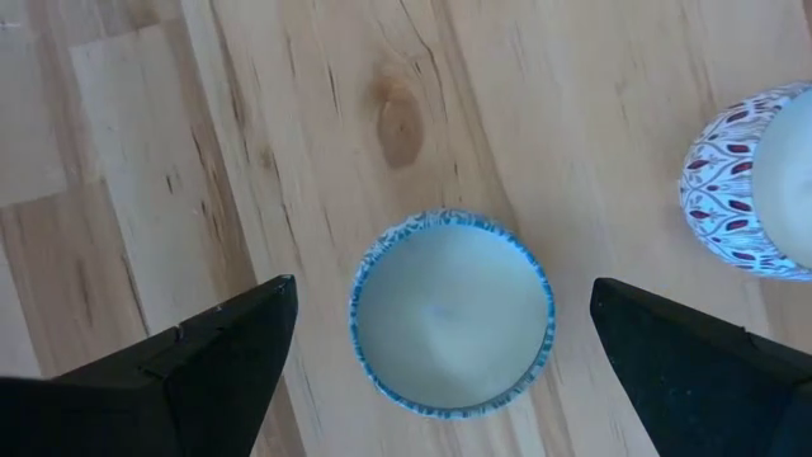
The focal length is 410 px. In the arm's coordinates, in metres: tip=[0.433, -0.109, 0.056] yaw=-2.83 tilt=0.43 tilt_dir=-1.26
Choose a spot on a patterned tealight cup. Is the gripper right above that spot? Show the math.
Patterned tealight cup: at (452, 310)
Going straight down, the gripper lands at: (442, 299)
Offset right in the picture ~ 0.003 m
Offset up in the picture ~ -0.003 m
Picture right, in the arm's axes = (cos(yaw), sin(yaw)) = (cos(-2.83), sin(-2.83)) = (-0.952, -0.307)
Picture up, in the arm's axes = (-sin(yaw), cos(yaw)) = (0.307, -0.952)
Move = offset right * picture right + offset up * picture up = 0.003 * (-0.952, -0.307) + (-0.003) * (0.307, -0.952) = (-0.004, 0.002) m
Goal = tip + move = (0.433, -0.109) + (-0.004, 0.002) = (0.429, -0.107) m
Distance to move = sqrt((-0.004)**2 + 0.002**2) = 0.004 m
Lined up (within 0.02 m)? 0.004 < 0.02, so yes
